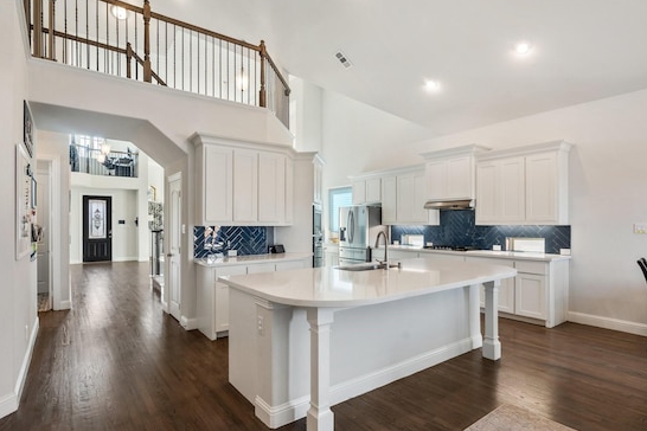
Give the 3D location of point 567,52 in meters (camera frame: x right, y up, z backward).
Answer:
(2.65, 1.77, -3.85)

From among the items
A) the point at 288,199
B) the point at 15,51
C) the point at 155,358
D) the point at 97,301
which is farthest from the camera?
the point at 97,301

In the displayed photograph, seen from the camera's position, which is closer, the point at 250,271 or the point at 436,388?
the point at 436,388

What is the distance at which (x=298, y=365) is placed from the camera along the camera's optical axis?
2383mm

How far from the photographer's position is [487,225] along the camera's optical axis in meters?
5.57

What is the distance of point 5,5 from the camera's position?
2546 millimetres

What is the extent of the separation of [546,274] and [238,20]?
549 cm

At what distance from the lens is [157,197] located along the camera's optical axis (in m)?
12.4

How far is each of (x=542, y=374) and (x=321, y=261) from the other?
602 cm

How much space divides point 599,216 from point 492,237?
1415 mm

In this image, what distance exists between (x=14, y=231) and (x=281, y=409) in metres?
2.32

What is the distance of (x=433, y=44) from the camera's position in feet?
13.9

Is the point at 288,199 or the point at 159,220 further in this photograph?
the point at 159,220

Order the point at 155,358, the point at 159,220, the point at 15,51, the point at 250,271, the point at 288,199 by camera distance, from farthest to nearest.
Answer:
the point at 159,220 → the point at 288,199 → the point at 250,271 → the point at 155,358 → the point at 15,51

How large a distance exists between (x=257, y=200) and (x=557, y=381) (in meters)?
3.69

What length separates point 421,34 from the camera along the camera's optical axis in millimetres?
4139

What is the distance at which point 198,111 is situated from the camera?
4.51 meters

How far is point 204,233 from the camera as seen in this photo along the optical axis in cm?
463

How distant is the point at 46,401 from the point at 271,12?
4.75 meters

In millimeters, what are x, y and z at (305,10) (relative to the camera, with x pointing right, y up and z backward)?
(-223, 2514, -4367)

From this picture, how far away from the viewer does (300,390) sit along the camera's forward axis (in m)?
2.39

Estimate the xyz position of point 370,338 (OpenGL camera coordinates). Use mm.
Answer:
(370, -968, -2765)

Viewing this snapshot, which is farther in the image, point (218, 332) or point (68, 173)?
point (68, 173)
